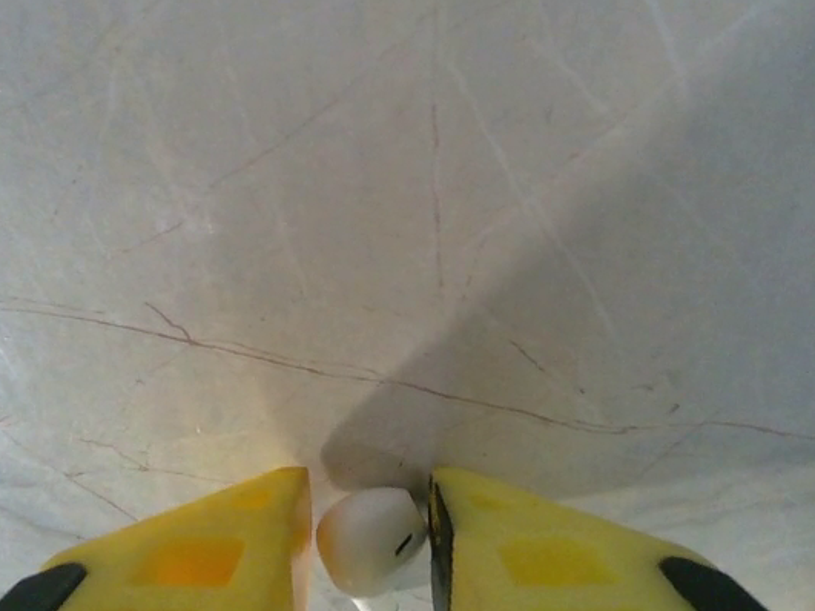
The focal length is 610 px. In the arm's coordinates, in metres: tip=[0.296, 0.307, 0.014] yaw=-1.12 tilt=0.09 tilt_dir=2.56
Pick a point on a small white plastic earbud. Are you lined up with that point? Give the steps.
Small white plastic earbud: pixel (372, 531)
Where the gripper would land: (369, 499)
Offset right in the image ≈ 0.002 m
Offset up in the image ≈ 0.001 m
Image right, in the arm's axes = (cos(yaw), sin(yaw)) = (cos(-1.12), sin(-1.12)) = (0.436, -0.900)
Image up, in the arm's axes = (-sin(yaw), cos(yaw)) = (0.900, 0.436)
Move = offset right * image right + offset up * image up = 0.002 * (0.436, -0.900) + 0.001 * (0.900, 0.436) = (0.002, -0.001) m
New position = tip + move = (0.296, 0.307) + (0.002, -0.001) = (0.298, 0.306) m
Length of the move = sqrt(0.002^2 + (-0.001)^2) = 0.002 m
Lined up (within 0.02 m)? 0.002 < 0.02, so yes
